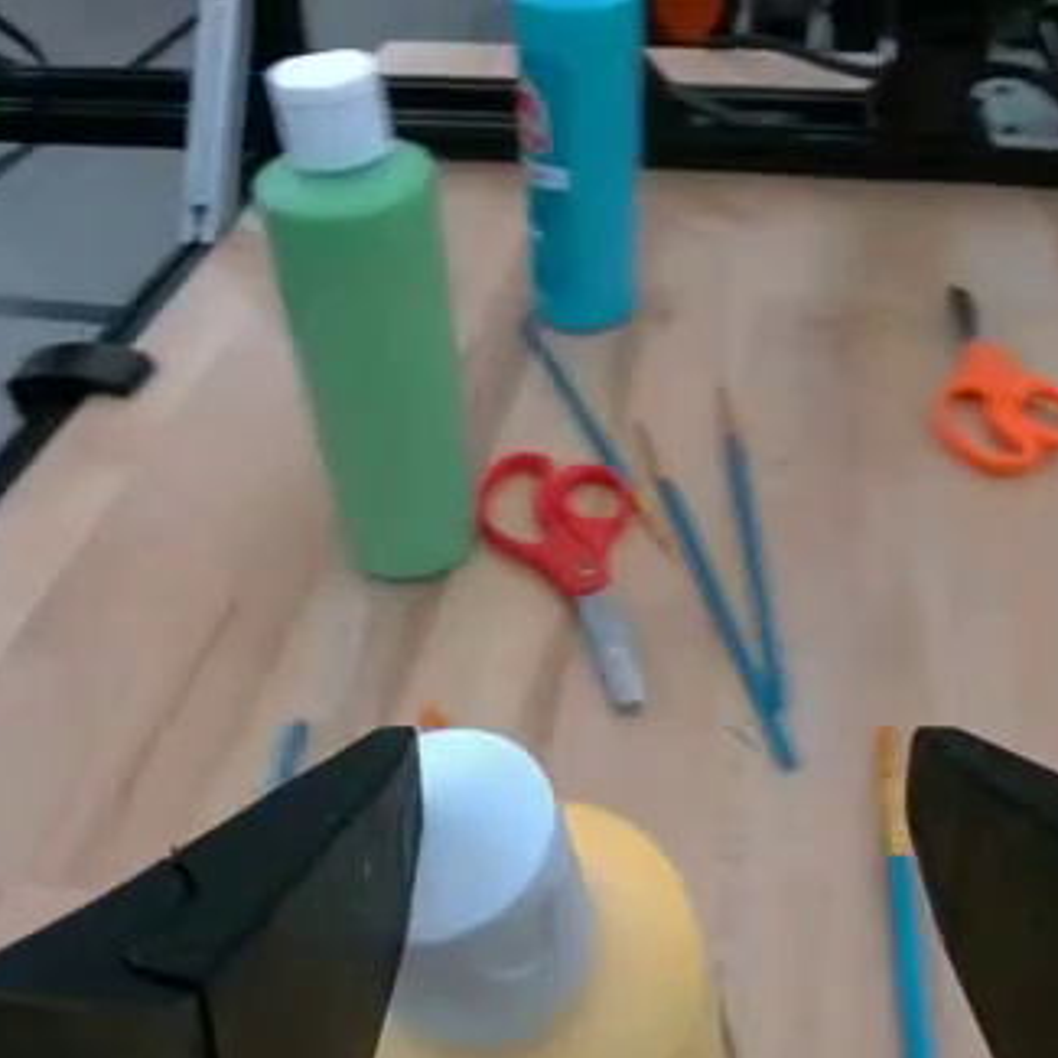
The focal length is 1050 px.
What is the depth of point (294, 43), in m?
0.583
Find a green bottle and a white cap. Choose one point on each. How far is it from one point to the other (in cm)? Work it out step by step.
Green bottle: pixel (346, 193), depth ~ 27.3 cm
White cap: pixel (327, 83), depth ~ 26.2 cm
Offset across the image ~ 2.4 cm
Depth offset = 27.3 - 26.2 = 1.1 cm
Straight-line distance = sqrt(offset across the image**2 + depth offset**2) = sqrt(2.4**2 + 1.1**2) = 2.6 cm
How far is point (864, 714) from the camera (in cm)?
31.9
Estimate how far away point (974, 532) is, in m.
0.373
